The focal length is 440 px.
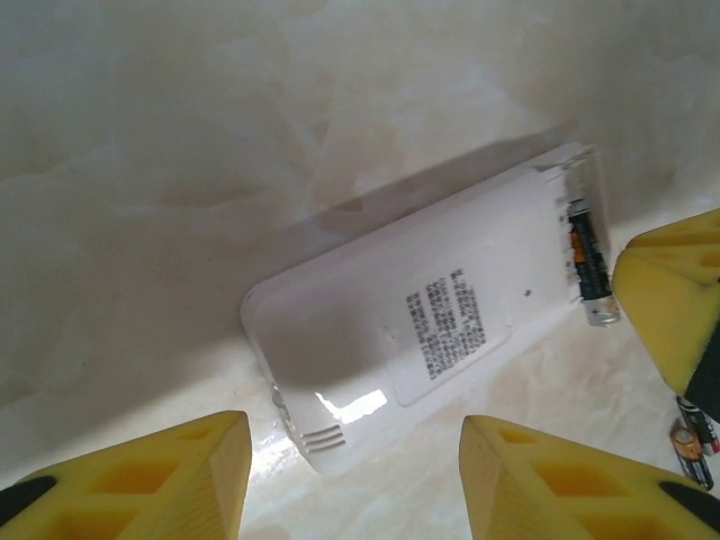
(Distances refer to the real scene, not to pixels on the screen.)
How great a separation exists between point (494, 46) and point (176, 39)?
9.2 cm

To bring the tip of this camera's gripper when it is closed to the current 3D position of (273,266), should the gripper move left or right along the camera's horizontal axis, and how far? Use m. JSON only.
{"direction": "left", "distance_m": 0.021}

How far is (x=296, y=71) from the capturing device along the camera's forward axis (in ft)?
0.35

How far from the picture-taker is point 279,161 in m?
0.11

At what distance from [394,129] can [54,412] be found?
10.6 centimetres

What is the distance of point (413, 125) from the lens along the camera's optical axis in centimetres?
12.5

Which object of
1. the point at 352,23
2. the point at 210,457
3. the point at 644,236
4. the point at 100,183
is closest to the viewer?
the point at 210,457

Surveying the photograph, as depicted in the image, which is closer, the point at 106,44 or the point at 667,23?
the point at 106,44

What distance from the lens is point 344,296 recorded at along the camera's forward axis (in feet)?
0.34

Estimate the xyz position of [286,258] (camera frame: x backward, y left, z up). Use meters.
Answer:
(-0.113, 0.017, 0.004)

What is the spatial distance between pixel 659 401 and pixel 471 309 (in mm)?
154

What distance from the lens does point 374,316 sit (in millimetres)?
107

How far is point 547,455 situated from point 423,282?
0.05 meters

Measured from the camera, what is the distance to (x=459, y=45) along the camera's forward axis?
12.8cm

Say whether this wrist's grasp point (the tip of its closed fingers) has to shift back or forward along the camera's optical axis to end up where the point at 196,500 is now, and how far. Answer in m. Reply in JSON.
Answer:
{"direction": "back", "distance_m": 0.030}

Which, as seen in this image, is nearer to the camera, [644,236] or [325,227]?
[325,227]

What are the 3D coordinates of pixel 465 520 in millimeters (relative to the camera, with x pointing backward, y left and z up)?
(-159, -41, -89)

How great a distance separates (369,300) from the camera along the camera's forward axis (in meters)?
0.11

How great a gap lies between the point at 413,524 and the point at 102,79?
154mm

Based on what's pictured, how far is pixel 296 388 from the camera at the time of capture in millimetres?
103

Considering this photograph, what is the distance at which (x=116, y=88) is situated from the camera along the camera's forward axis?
0.297 ft

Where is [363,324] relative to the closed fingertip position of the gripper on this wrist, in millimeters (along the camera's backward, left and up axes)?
(-12, -2, 22)

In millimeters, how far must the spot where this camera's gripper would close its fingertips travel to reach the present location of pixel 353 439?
19

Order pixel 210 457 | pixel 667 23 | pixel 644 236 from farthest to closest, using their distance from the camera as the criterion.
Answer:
pixel 667 23
pixel 644 236
pixel 210 457

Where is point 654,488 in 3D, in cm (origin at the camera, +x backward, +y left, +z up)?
(-6.2, -4.3, -3.1)

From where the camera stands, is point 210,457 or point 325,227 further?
point 325,227

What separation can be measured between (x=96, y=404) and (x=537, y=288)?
120 millimetres
